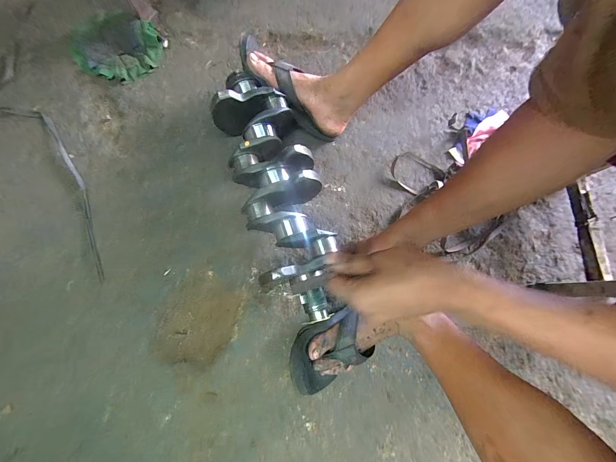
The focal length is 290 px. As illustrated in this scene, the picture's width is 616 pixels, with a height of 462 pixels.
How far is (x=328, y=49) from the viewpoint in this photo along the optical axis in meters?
0.75

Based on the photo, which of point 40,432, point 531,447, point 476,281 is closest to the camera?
point 476,281

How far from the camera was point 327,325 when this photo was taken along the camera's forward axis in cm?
47.9

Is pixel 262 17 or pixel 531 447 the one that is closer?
pixel 531 447

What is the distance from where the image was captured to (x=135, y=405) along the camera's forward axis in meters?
0.53

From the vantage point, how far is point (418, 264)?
0.849ft

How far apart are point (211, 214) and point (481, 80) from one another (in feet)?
2.47

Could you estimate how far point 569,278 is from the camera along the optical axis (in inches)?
24.02

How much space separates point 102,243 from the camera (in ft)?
1.96

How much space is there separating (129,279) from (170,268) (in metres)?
0.08

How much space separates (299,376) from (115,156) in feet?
2.05

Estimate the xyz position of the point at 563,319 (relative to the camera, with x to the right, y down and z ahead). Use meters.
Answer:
(0.190, 0.066, 0.212)

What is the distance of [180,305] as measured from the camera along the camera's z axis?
1.918 ft

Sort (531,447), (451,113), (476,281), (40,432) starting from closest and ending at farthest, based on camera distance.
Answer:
1. (476,281)
2. (531,447)
3. (40,432)
4. (451,113)

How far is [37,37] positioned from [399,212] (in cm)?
103.7

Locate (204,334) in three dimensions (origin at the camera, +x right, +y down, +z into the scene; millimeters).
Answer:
(-208, 209, 574)

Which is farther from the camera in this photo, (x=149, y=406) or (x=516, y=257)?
(x=516, y=257)

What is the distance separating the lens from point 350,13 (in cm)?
78.1

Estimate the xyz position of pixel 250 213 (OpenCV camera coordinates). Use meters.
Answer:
(-0.109, -0.032, 0.540)

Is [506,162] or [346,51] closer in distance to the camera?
[506,162]

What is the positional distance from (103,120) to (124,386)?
594mm

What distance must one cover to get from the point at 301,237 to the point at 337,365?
8.71 inches

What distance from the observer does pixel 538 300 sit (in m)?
0.22
